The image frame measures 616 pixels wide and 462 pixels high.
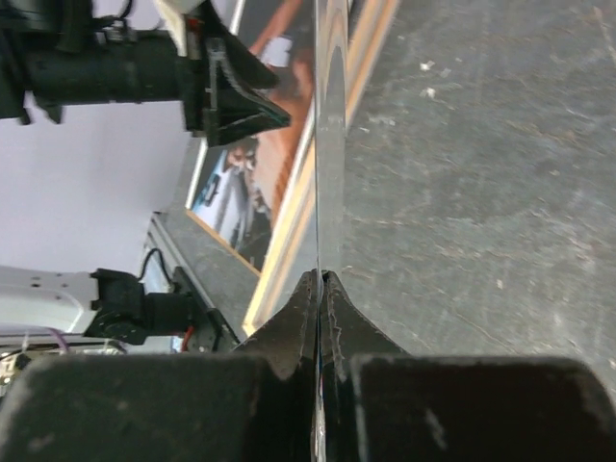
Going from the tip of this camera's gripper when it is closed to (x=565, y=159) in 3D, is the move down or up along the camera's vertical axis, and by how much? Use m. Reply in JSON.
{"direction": "up", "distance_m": 0.059}

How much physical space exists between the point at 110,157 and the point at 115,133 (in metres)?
0.047

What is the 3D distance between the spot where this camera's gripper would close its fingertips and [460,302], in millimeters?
168

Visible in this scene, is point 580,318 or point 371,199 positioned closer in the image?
point 580,318

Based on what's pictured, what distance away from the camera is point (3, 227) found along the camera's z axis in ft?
2.448

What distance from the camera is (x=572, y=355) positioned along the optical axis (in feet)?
0.727

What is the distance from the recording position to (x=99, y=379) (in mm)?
33

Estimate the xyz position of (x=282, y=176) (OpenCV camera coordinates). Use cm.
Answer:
(-2.9, -6.2, 47.8)

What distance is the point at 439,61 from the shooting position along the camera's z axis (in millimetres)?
322

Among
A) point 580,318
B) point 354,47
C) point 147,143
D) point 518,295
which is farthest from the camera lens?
point 147,143

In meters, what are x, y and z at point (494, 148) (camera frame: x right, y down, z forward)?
(0.126, -0.056, 0.275)

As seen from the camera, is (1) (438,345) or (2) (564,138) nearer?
(2) (564,138)

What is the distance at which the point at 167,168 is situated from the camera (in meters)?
0.849

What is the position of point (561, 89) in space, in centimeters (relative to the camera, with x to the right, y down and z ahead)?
(15.3, -8.5, 24.4)

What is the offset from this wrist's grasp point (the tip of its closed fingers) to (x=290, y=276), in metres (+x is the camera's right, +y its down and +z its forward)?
(-0.023, 0.031, 0.289)

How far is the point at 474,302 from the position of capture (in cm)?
27.3

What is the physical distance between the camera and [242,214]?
0.548m

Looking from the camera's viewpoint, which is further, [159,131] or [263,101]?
[159,131]

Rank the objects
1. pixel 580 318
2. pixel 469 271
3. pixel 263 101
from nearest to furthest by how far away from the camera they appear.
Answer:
pixel 580 318 → pixel 469 271 → pixel 263 101

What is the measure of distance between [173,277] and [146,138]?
0.284 m

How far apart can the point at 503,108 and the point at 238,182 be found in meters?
0.373

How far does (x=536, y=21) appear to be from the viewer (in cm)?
26.2

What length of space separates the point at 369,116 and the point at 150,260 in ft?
2.020

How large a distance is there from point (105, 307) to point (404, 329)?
1.269 feet

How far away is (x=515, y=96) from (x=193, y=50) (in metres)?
0.233

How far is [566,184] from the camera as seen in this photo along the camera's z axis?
0.235m

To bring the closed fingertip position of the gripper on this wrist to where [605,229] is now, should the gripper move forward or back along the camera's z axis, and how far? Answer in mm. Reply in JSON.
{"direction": "forward", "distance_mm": 67}
